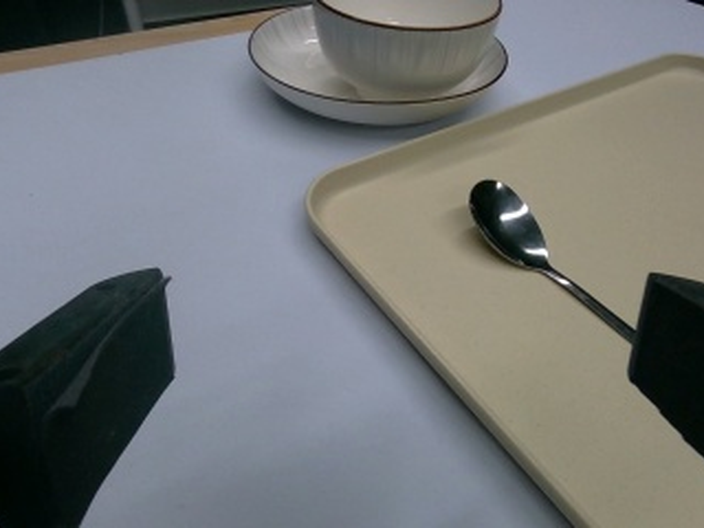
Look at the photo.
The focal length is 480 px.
Prompt: What's the distance to the surface at 300,73 from the camera position in m? Number only.
Response: 0.352

Prompt: the surface at 313,106 or the metal spoon nearer to camera
Response: metal spoon

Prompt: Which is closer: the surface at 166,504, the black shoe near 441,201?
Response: not in this picture

Prompt: At which pixel can you see the beige tray, and how far away, in m?
Response: 656,141, 0.318 m

